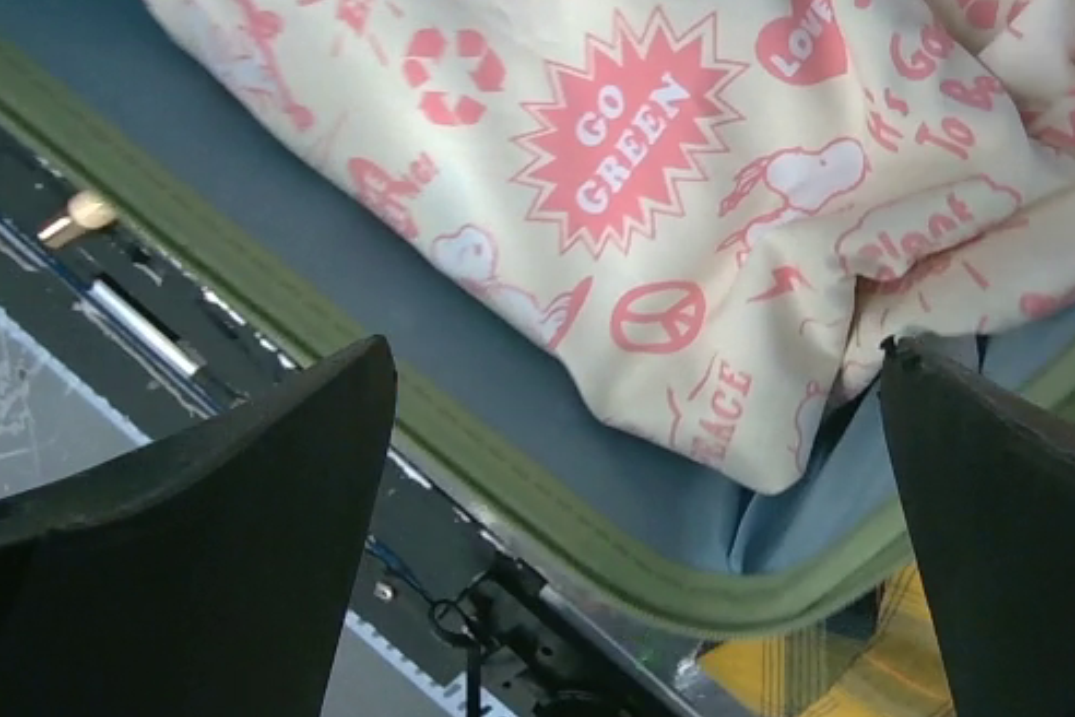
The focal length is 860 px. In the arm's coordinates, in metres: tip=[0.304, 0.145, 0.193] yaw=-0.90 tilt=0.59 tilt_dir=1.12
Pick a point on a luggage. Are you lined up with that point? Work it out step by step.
Luggage: pixel (55, 44)
Where the gripper would land: (740, 182)
Gap right in the image ≈ -0.225 m
Gap up in the image ≈ 0.034 m
Image right, in the arm's axes = (cos(yaw), sin(yaw)) = (cos(-0.90), sin(-0.90)) = (0.622, -0.783)
Image up, in the arm's axes = (-sin(yaw), cos(yaw)) = (0.783, 0.622)
Move = gap right × image right + gap up × image up = -0.225 × (0.622, -0.783) + 0.034 × (0.783, 0.622) = (-0.113, 0.197) m
Goal = tip + move = (0.304, 0.145) + (-0.113, 0.197) = (0.191, 0.342) m
Distance to move = √((-0.113)² + 0.197²) = 0.227 m
Lined up (within 0.02 m)? 0.227 ≥ 0.02, so no
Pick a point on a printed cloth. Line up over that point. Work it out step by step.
Printed cloth: pixel (759, 53)
Where the gripper would land: (740, 182)
Gap right in the image ≈ 0.006 m
Gap up in the image ≈ 0.038 m
Image right, in the arm's axes = (cos(yaw), sin(yaw)) = (cos(-0.90), sin(-0.90)) = (0.622, -0.783)
Image up, in the arm's axes = (-sin(yaw), cos(yaw)) = (0.783, 0.622)
Move = gap right × image right + gap up × image up = 0.006 × (0.622, -0.783) + 0.038 × (0.783, 0.622) = (0.033, 0.019) m
Goal = tip + move = (0.304, 0.145) + (0.033, 0.019) = (0.337, 0.164) m
Distance to move = √(0.033² + 0.019²) = 0.038 m
Lined up to begin with (within 0.02 m)? 0.038 ≥ 0.02, so no
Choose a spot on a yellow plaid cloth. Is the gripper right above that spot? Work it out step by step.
Yellow plaid cloth: pixel (859, 704)
Where the gripper would land: (740, 182)
Gap right in the image ≈ 0.052 m
Gap up in the image ≈ -0.223 m
Image right, in the arm's axes = (cos(yaw), sin(yaw)) = (cos(-0.90), sin(-0.90)) = (0.622, -0.783)
Image up, in the arm's axes = (-sin(yaw), cos(yaw)) = (0.783, 0.622)
Move = gap right × image right + gap up × image up = 0.052 × (0.622, -0.783) + (-0.223) × (0.783, 0.622) = (-0.142, -0.179) m
Goal = tip + move = (0.304, 0.145) + (-0.142, -0.179) = (0.162, -0.034) m
Distance to move = √((-0.142)² + (-0.179)²) = 0.228 m
Lined up (within 0.02 m)? 0.228 ≥ 0.02, so no
